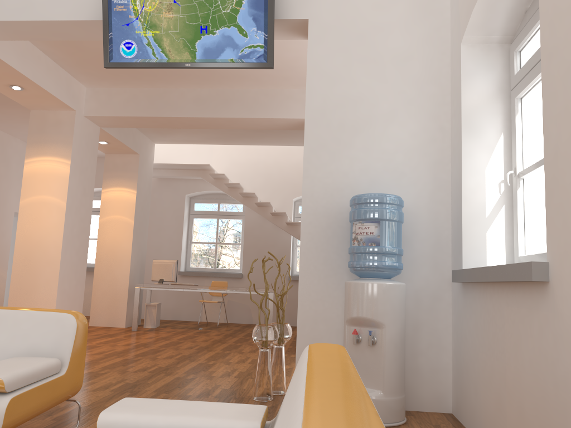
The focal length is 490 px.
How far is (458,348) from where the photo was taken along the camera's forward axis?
3.39 metres

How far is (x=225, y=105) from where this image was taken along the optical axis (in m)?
6.56

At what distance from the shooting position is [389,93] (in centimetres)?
386

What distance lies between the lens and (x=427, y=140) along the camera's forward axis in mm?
3785

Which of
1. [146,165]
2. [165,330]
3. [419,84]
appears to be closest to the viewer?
[419,84]

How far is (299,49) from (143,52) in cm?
198

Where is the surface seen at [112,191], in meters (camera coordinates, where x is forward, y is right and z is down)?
(8.66, -3.03, -0.40)

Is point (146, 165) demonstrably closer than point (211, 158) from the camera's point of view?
Yes

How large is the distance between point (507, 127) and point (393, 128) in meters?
0.81

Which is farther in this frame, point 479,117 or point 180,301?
point 180,301

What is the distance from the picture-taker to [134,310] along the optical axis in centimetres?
792

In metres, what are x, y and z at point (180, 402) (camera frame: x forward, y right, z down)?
(1.77, -0.38, 0.67)

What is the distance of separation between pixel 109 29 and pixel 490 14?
9.45ft

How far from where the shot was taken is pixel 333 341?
3.63m

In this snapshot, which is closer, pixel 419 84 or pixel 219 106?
pixel 419 84

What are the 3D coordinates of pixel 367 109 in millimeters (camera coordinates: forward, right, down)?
(3859, 642, -816)

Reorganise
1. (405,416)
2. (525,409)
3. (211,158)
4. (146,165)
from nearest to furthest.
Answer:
1. (525,409)
2. (405,416)
3. (146,165)
4. (211,158)

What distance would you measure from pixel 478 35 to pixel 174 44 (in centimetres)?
230

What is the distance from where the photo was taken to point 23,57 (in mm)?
5383

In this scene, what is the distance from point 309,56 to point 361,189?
1160 millimetres

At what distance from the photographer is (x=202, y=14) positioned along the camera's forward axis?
391 centimetres

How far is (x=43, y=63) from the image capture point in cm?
576

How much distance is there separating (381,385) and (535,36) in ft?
8.02
